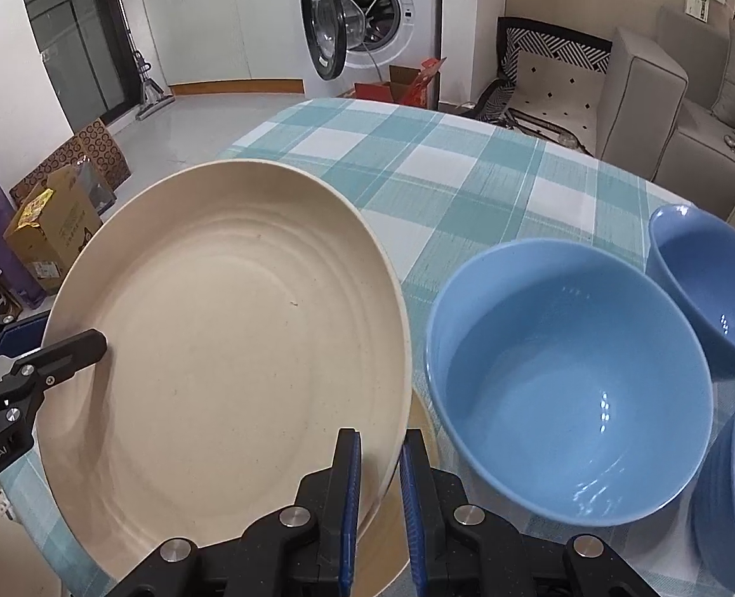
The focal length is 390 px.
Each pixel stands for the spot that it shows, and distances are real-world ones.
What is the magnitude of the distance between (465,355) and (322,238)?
0.122 m

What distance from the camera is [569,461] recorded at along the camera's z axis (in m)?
0.207

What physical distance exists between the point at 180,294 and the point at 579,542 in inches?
7.26

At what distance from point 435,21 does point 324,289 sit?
1.469 metres

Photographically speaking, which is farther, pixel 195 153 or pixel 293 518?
pixel 195 153

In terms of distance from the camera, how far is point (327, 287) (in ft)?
0.511

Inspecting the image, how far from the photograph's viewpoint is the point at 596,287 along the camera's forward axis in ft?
0.731

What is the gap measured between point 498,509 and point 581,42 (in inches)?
75.93

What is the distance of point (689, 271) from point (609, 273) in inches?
6.36

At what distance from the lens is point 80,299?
17.1 centimetres

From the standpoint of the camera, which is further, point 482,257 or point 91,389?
point 482,257

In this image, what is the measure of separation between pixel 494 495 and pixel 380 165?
36.6cm

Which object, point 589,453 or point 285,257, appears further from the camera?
point 589,453

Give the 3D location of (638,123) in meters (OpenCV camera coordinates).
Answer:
(0.794, -0.557, 0.872)

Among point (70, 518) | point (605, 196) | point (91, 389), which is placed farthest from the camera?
point (605, 196)

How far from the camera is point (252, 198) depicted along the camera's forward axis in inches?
6.83

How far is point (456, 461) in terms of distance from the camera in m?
0.223

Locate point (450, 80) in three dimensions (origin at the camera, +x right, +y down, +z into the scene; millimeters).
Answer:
(317, -869, 1337)

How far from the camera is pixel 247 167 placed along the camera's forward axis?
170mm

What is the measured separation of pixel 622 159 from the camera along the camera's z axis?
99.1 centimetres

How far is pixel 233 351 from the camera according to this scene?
6.26 inches

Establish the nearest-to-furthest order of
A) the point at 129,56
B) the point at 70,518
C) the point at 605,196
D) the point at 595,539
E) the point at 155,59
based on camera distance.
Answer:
1. the point at 595,539
2. the point at 70,518
3. the point at 605,196
4. the point at 129,56
5. the point at 155,59

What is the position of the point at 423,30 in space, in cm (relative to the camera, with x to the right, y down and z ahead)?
(19.8, -101.3, 119.6)
